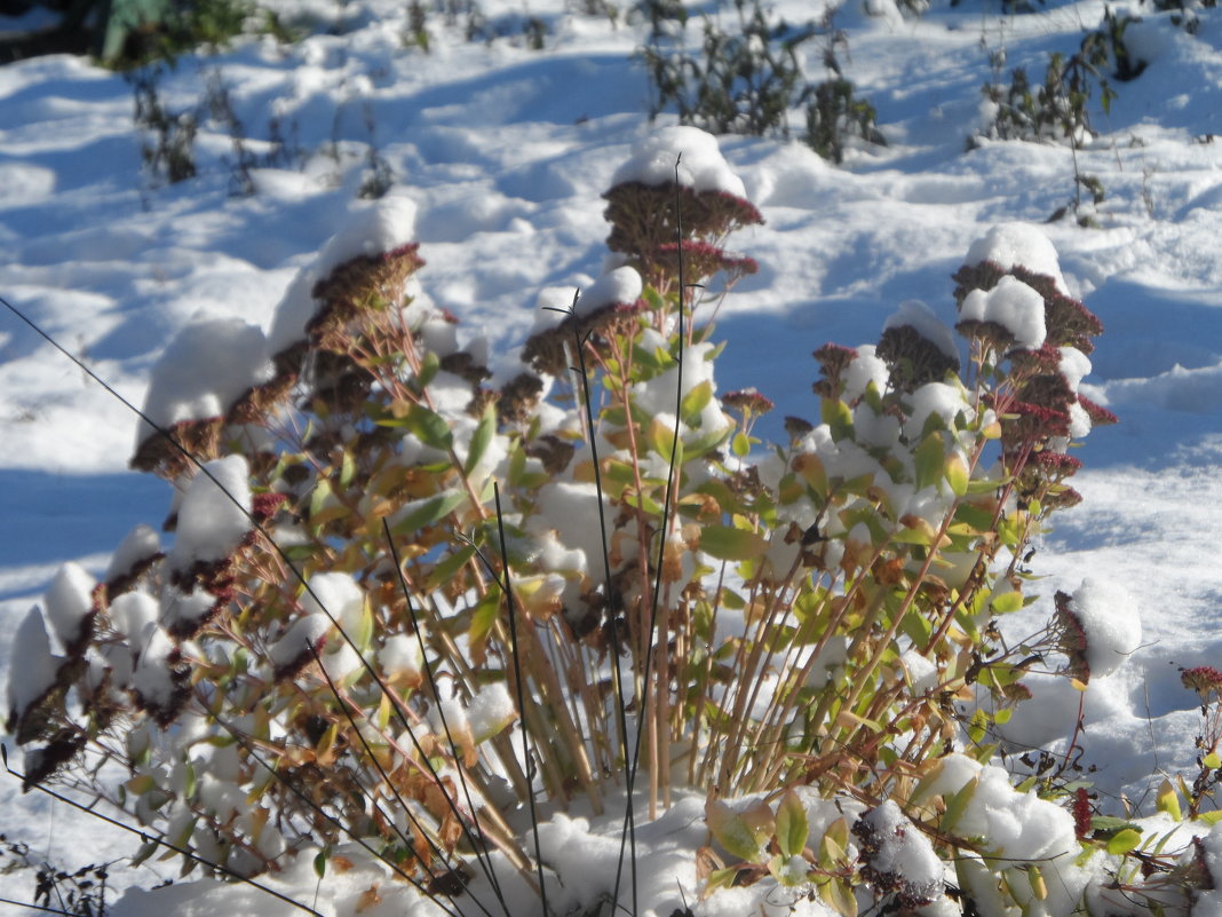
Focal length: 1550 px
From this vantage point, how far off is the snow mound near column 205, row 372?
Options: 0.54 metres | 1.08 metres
1.08 metres
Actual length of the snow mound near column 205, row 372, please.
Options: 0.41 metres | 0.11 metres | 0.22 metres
0.11 metres
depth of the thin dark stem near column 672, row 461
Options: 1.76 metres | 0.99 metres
0.99 metres
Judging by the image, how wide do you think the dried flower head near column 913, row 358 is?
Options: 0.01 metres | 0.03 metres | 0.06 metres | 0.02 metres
0.06 metres
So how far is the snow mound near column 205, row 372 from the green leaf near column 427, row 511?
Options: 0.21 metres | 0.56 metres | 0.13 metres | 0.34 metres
0.21 metres
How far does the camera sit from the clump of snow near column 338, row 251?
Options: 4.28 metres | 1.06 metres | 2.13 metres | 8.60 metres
1.06 metres
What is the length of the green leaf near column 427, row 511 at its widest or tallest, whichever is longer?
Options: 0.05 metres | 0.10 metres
0.05 metres
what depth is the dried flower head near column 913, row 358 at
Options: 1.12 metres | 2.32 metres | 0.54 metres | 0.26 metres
1.12 metres
